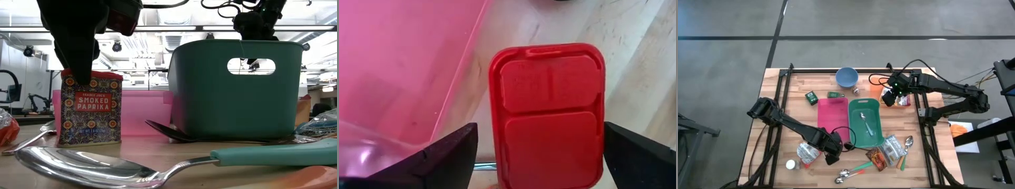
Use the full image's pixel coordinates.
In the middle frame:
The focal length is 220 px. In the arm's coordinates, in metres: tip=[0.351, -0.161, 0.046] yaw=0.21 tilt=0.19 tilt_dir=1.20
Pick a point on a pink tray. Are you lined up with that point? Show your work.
Pink tray: pixel (392, 51)
Where the gripper would land: (539, 130)
Offset right in the image ≈ -0.095 m
Offset up in the image ≈ 0.041 m
Image right, in the arm's axes = (cos(yaw), sin(yaw)) = (cos(0.21), sin(0.21)) = (0.978, 0.208)
Image up, in the arm's axes = (-sin(yaw), cos(yaw)) = (-0.208, 0.978)
Move = offset right · image right + offset up · image up = -0.095 · (0.978, 0.208) + 0.041 · (-0.208, 0.978) = (-0.101, 0.020) m
Goal = tip + move = (0.351, -0.161) + (-0.101, 0.020) = (0.250, -0.141) m
Length of the move = √((-0.101)² + 0.020²) = 0.103 m
Lined up (within 0.02 m)? 0.103 ≥ 0.02, so no
